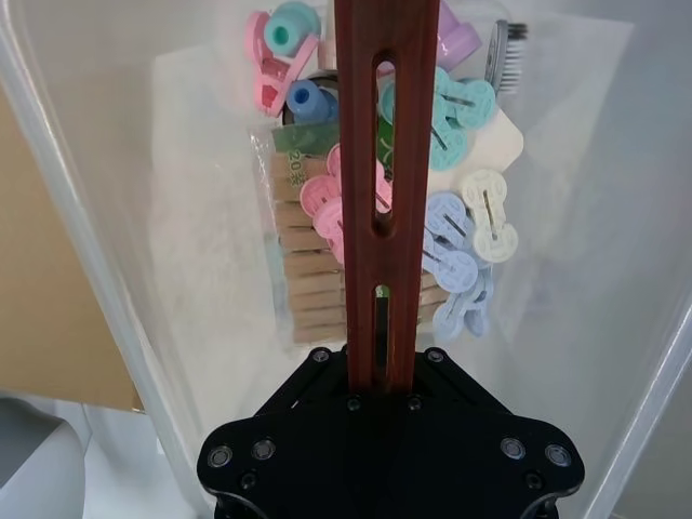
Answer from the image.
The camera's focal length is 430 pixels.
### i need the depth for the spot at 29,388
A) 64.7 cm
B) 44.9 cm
B

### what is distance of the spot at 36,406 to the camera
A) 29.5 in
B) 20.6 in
B

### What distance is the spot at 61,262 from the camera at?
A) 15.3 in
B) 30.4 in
A

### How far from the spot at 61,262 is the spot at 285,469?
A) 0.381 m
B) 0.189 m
A

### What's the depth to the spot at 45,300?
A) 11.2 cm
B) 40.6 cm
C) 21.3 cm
B

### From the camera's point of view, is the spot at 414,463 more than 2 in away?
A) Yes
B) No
A

